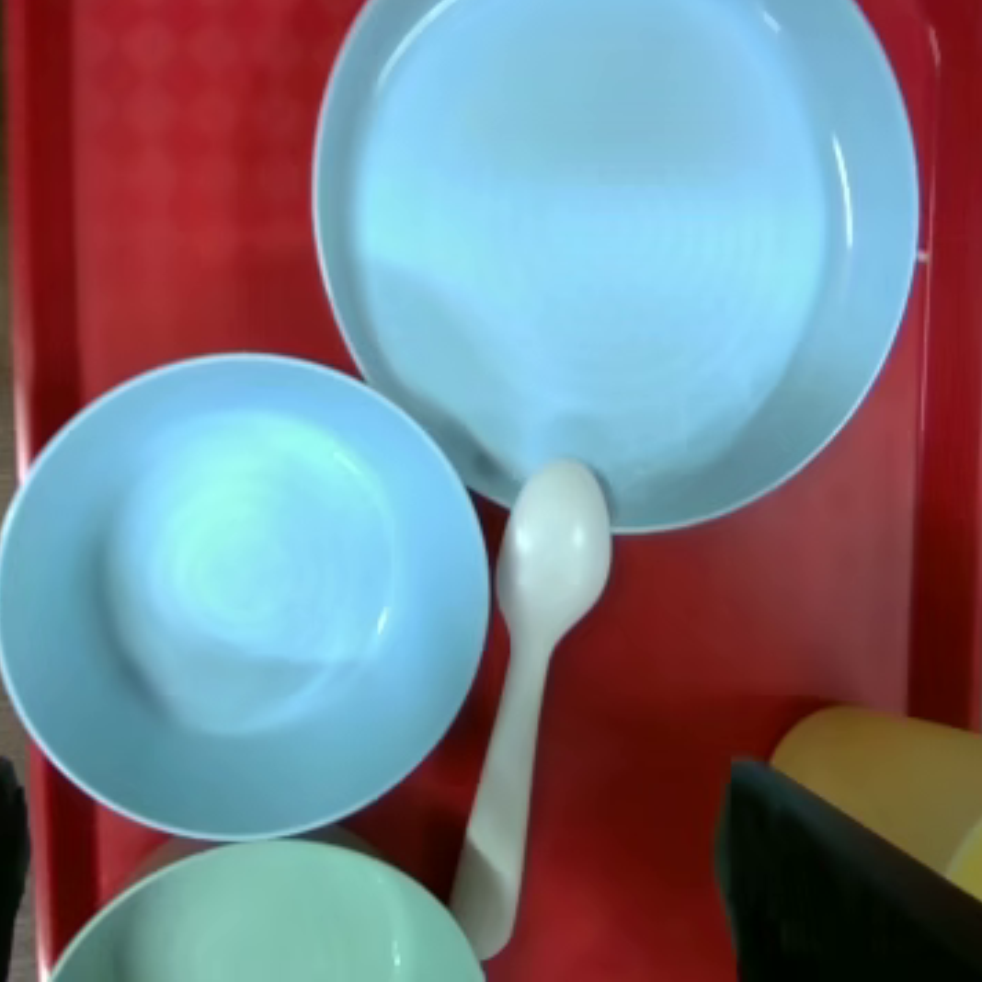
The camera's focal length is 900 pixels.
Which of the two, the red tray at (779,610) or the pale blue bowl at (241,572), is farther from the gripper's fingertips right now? red tray
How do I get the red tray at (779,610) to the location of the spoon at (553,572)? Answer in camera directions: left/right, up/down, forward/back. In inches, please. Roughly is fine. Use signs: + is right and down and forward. -3, -1, -2
